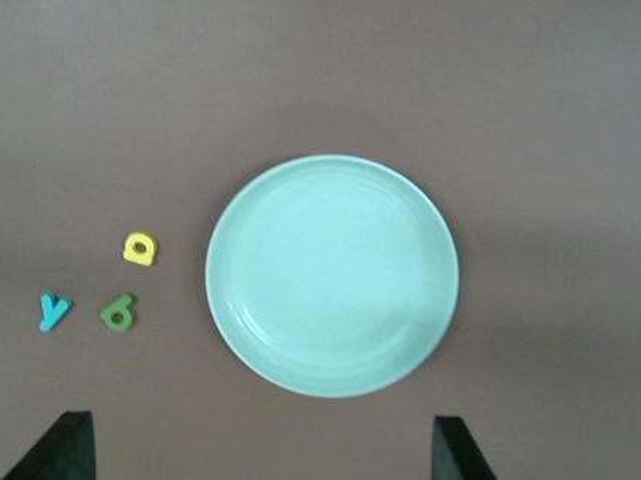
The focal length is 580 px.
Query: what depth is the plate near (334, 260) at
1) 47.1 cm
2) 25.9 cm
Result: 1
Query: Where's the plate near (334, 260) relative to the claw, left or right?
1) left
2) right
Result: 2
